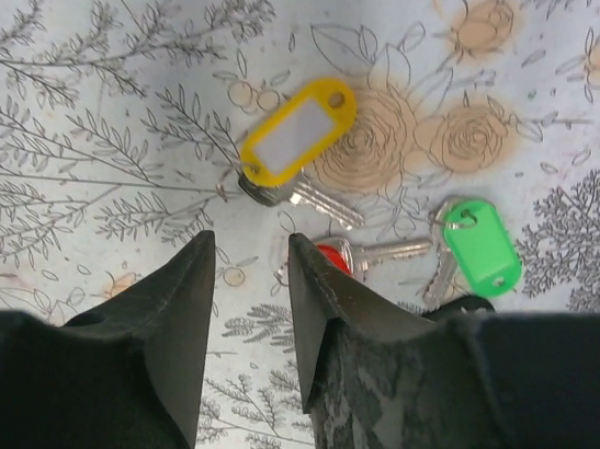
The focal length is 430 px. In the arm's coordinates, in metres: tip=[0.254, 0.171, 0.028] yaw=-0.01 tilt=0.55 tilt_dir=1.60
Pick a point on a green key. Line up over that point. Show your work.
Green key: pixel (476, 238)
Where the gripper would land: (253, 217)
Error right in the image ≈ 0.089 m
Error up in the image ≈ -0.006 m
Image right, in the arm's axes = (cos(yaw), sin(yaw)) = (cos(-0.01), sin(-0.01)) = (1.000, -0.010)
Image up, in the arm's axes = (-sin(yaw), cos(yaw)) = (0.010, 1.000)
Move = error right × image right + error up × image up = 0.089 × (1.000, -0.010) + (-0.006) × (0.010, 1.000) = (0.089, -0.007) m
Goal = tip + move = (0.254, 0.171) + (0.089, -0.007) = (0.343, 0.164) m
Length of the move = √(0.089² + (-0.007)²) = 0.089 m
Lined up already (within 0.02 m)? 0.089 ≥ 0.02, so no
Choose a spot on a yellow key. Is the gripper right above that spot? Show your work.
Yellow key: pixel (318, 115)
Where the gripper would land: (253, 217)
Error right in the image ≈ 0.025 m
Error up in the image ≈ 0.042 m
Image right, in the arm's axes = (cos(yaw), sin(yaw)) = (cos(-0.01), sin(-0.01)) = (1.000, -0.010)
Image up, in the arm's axes = (-sin(yaw), cos(yaw)) = (0.010, 1.000)
Move = error right × image right + error up × image up = 0.025 × (1.000, -0.010) + 0.042 × (0.010, 1.000) = (0.025, 0.042) m
Goal = tip + move = (0.254, 0.171) + (0.025, 0.042) = (0.279, 0.213) m
Length of the move = √(0.025² + 0.042²) = 0.049 m
Lined up (within 0.02 m)? 0.049 ≥ 0.02, so no
